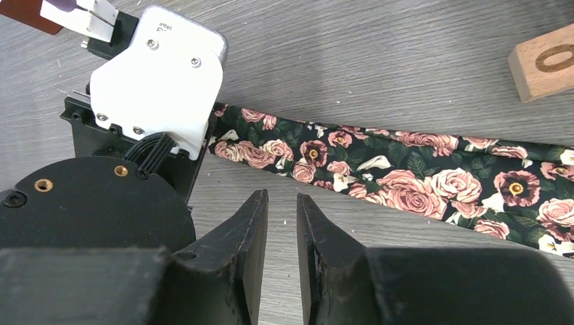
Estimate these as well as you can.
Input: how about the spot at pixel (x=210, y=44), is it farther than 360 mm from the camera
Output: No
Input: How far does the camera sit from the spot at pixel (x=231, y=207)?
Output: Approx. 30.5 cm
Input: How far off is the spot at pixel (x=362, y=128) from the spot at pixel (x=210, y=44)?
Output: Approx. 13.0 cm
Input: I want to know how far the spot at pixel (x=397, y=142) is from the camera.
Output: Approx. 21.7 cm
